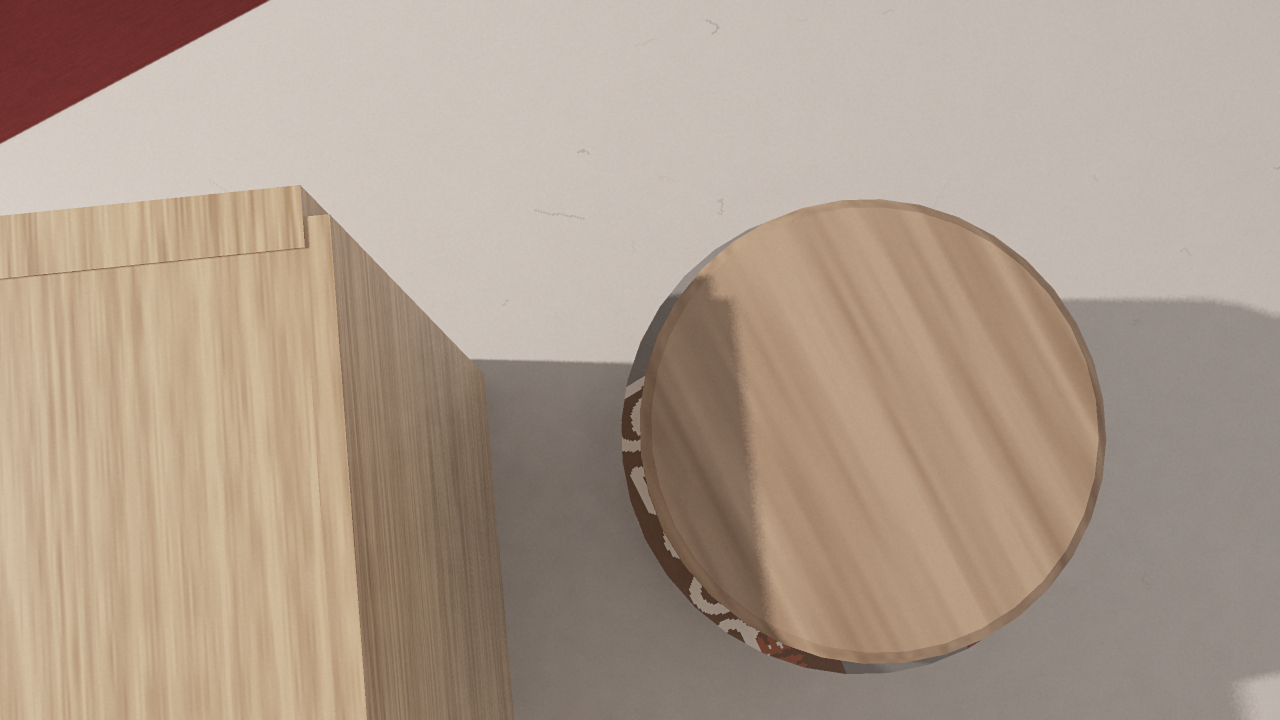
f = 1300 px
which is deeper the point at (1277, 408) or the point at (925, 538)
point at (1277, 408)
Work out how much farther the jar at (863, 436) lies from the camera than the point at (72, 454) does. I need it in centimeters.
5.2
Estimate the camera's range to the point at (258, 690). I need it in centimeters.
16.6
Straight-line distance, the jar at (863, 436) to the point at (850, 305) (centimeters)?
2.3
